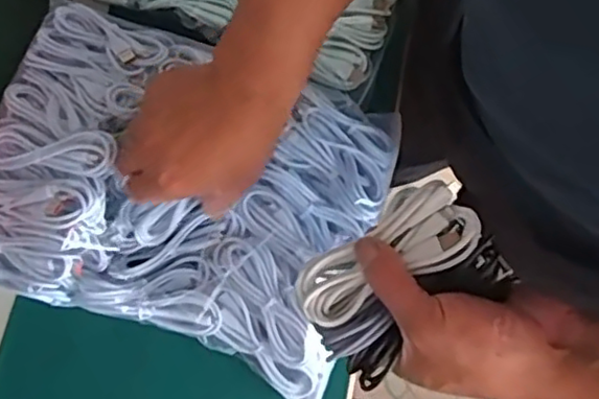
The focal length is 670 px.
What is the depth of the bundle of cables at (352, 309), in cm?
40.4
